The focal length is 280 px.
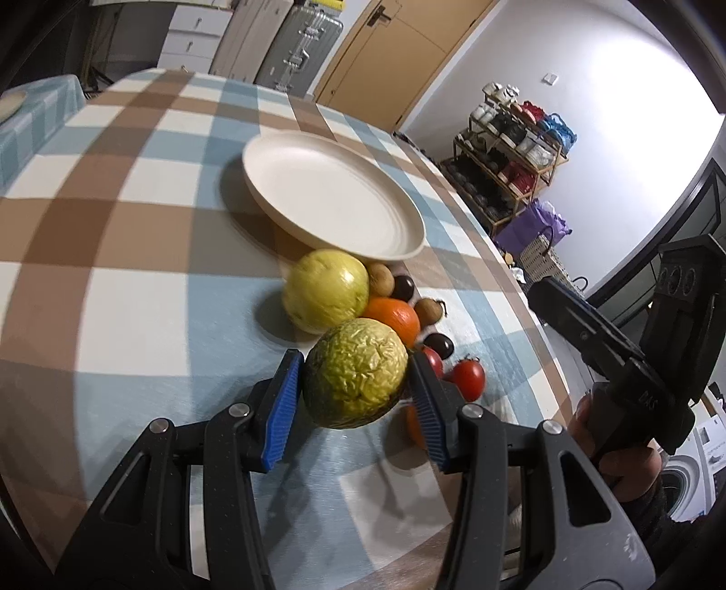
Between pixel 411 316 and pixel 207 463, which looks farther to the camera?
pixel 411 316

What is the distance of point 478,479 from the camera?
1.84 inches

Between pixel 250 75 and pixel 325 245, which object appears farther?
pixel 250 75

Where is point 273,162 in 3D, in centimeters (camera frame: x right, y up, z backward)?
(-9.0, 13.4, -27.7)

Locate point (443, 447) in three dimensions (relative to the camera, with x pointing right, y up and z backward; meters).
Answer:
(0.024, -0.045, -0.064)

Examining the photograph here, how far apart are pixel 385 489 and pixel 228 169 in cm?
30.2

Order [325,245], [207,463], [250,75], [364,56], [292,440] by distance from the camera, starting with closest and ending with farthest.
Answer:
1. [207,463]
2. [292,440]
3. [325,245]
4. [250,75]
5. [364,56]

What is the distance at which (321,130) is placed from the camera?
43.0cm

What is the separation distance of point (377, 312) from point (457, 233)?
1.099 ft

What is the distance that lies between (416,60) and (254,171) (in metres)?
2.696

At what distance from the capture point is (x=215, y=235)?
0.190 m

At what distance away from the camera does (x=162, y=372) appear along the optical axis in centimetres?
11.7

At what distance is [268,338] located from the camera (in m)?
0.167

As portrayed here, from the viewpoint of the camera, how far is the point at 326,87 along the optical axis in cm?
203.1

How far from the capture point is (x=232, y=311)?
164 millimetres

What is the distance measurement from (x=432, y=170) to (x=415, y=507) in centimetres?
68.0

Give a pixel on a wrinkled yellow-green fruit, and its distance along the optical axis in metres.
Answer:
(355,372), 0.101 metres

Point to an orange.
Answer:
(414, 427)

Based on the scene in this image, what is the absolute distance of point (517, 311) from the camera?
15.75 inches
